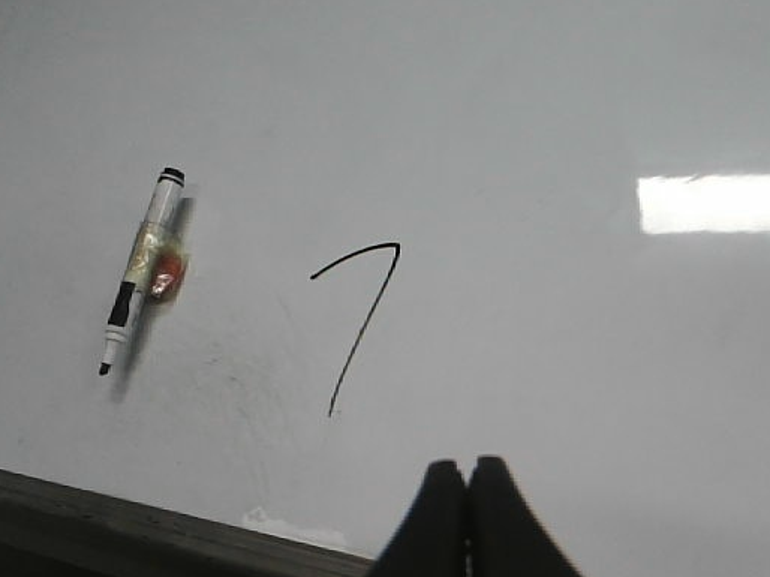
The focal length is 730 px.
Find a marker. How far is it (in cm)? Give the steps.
Position in the image: (153, 236)
Edge pixels: (100, 374), (177, 171)
Span in pixels = sqrt((177 - 100)**2 + (374 - 171)**2) = 217 px
Physical span ~ 13.6 cm
Distance = focal length * physical span / span in pixels = 730 * 13.6 / 217 = 45.8 cm
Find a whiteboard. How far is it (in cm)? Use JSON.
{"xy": [706, 405], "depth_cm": 32.9}
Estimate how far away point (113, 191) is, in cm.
51.6
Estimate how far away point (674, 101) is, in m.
0.389
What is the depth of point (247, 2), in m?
0.537
